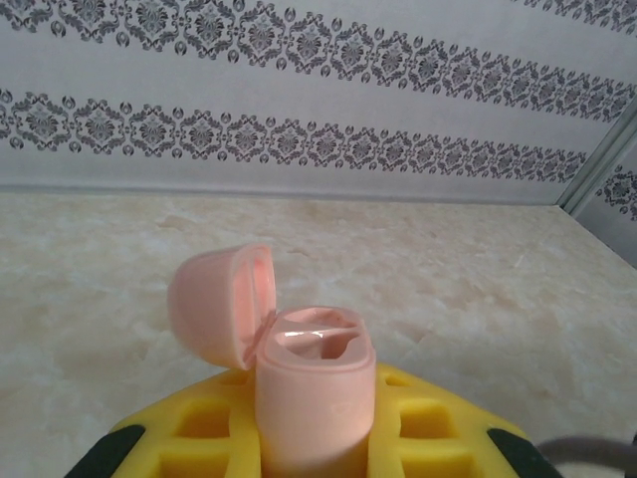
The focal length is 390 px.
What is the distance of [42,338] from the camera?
327mm

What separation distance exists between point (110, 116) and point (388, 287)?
0.394 meters

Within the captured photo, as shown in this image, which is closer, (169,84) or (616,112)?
(169,84)

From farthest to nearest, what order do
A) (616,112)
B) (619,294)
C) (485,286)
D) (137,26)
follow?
(616,112) → (619,294) → (485,286) → (137,26)

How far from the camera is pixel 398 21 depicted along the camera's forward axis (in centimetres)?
49.3

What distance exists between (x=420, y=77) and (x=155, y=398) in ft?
1.690

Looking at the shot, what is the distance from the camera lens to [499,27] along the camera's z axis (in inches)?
21.11

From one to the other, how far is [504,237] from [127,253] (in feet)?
1.837

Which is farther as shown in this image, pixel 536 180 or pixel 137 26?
pixel 536 180

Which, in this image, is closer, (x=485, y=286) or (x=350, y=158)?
(x=485, y=286)

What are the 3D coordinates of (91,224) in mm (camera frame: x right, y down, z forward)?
(-251, -20, 442)

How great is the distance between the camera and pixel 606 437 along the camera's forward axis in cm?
38.3

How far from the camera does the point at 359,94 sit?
543 millimetres

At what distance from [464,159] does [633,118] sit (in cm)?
33.3

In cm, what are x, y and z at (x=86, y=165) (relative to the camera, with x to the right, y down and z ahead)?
(-28.8, -9.8, 49.6)

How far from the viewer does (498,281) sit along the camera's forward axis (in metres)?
0.542

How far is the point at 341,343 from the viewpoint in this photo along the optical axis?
75 mm

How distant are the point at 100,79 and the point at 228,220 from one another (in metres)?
0.215

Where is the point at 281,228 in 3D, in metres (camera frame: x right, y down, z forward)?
(-0.040, -0.018, 0.518)

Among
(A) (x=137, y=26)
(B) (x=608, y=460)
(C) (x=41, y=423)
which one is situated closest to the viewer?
(C) (x=41, y=423)

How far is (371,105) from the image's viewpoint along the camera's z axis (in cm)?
55.9

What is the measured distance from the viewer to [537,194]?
2.630 ft

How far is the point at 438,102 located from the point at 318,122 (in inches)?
7.48
